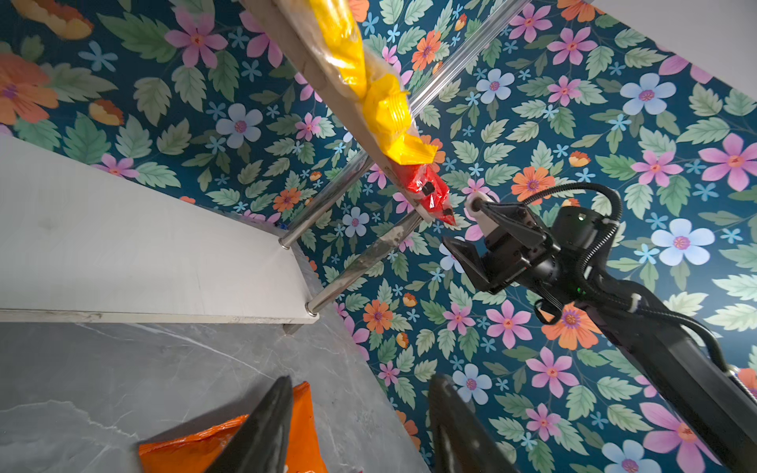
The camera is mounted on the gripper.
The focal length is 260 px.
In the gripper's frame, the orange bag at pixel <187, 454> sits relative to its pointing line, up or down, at 201mm down.
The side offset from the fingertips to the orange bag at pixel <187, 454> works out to 172mm left.
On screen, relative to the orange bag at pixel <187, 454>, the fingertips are higher.
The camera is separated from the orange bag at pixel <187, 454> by 254mm.
